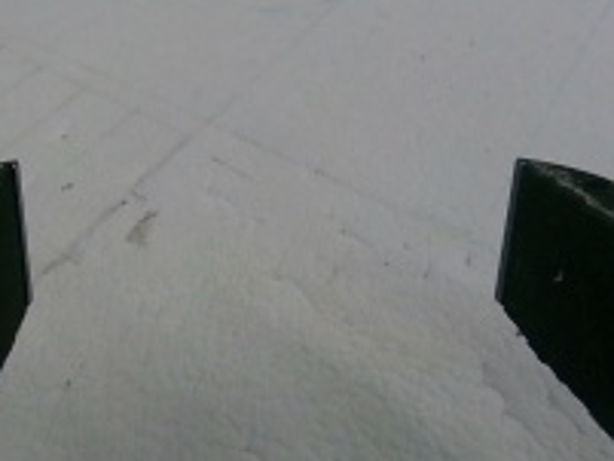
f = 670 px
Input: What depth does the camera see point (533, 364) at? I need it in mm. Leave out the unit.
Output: 135
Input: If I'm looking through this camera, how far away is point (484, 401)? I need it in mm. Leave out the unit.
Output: 127
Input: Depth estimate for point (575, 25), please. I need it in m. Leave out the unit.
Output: 0.210
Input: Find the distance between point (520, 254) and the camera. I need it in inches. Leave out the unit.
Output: 4.0
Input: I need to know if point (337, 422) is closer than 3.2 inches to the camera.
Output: No
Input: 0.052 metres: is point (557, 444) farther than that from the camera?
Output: Yes
